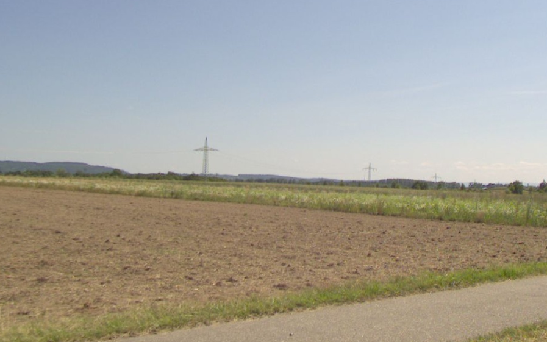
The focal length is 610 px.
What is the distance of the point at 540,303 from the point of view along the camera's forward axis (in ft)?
33.0

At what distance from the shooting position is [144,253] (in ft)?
54.5

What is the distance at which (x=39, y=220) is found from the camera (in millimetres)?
27661

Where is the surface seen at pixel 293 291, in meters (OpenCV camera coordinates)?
(0.35, 1.97, 10.14)

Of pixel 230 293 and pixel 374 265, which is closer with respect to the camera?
pixel 230 293

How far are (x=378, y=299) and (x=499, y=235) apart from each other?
18.5 metres

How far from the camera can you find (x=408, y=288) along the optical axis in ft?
36.4

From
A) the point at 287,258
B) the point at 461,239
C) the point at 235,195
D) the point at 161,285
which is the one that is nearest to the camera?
the point at 161,285

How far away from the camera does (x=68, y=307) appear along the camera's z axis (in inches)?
386

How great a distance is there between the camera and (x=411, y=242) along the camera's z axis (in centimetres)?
2193

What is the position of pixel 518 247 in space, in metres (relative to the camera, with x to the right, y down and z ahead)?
(8.94, 2.69, 21.60)

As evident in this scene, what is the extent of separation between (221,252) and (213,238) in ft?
14.6

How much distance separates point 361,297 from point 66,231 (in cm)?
1604

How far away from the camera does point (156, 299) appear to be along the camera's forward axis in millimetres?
10815

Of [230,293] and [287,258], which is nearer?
[230,293]

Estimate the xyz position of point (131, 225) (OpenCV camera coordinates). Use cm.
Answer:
(-617, 233, 2662)

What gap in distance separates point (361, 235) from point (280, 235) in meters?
3.51

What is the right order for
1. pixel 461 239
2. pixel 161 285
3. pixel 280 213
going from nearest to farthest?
pixel 161 285
pixel 461 239
pixel 280 213

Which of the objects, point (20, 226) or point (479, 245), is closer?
point (479, 245)

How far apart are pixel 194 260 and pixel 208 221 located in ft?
51.7

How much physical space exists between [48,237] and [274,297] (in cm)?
1408

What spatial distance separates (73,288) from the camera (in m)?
11.4

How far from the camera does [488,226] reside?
108 ft
